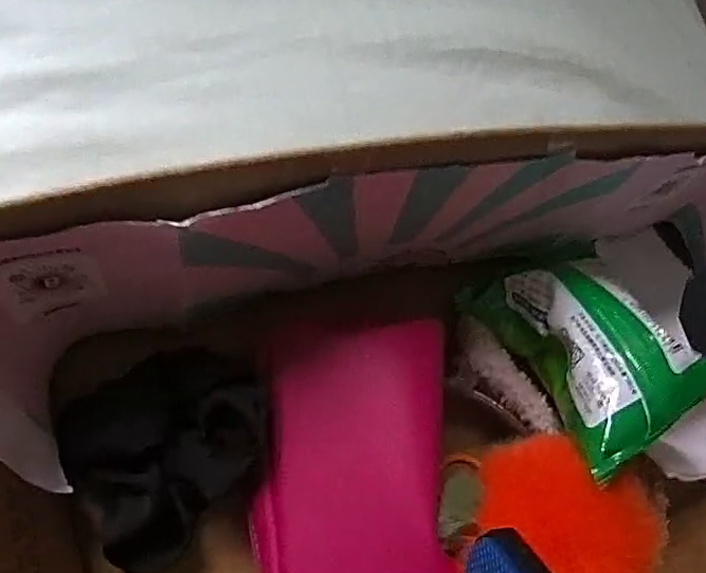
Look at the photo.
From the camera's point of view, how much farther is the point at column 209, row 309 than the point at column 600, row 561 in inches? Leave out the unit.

1.8

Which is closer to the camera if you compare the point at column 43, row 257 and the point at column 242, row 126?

point at column 43, row 257

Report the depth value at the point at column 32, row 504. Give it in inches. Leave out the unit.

6.1

